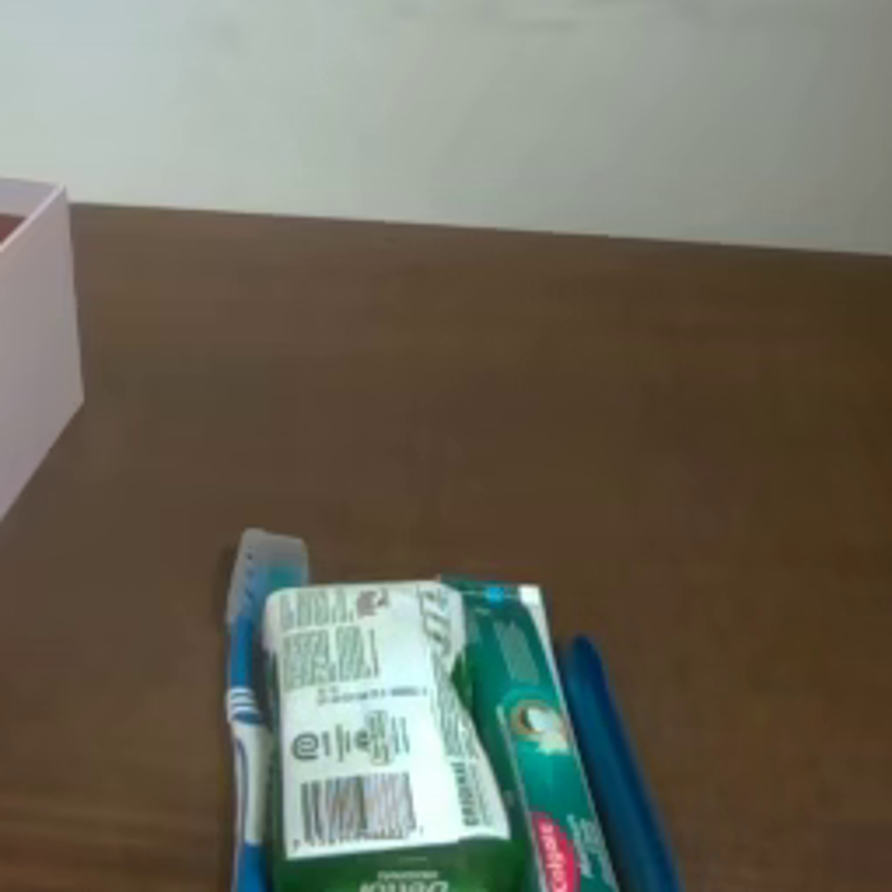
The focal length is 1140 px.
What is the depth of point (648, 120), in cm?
59.8
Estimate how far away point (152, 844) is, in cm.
27.8
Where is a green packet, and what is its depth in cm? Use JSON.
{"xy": [390, 820], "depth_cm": 25.3}
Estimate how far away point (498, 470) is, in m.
0.429
